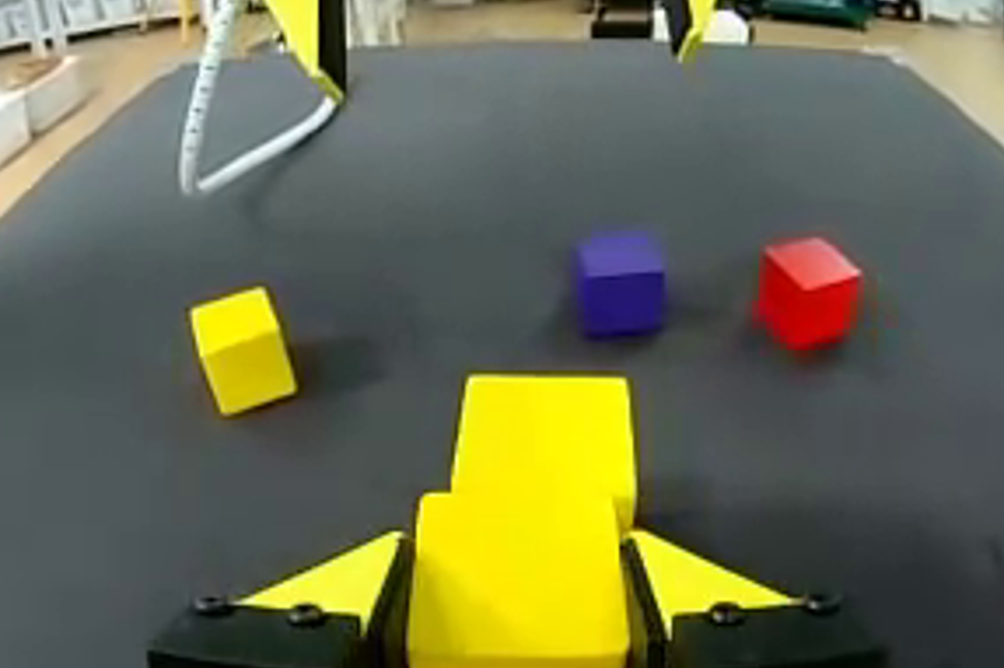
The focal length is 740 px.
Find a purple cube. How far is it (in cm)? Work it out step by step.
Position in the image: (617, 267)
Endpoints: (619, 236), (619, 334)
Span in pixels = 334 - 236 = 98 px
Real span ≈ 3.8 cm
Distance = focal length * real span / span in pixels = 740 * 3.8 / 98 = 28.7 cm
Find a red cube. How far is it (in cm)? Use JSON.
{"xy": [813, 285], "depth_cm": 26.6}
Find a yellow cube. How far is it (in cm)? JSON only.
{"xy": [236, 334], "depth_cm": 24.4}
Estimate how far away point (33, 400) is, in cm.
25.2
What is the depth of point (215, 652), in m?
0.065
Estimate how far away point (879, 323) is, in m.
0.291
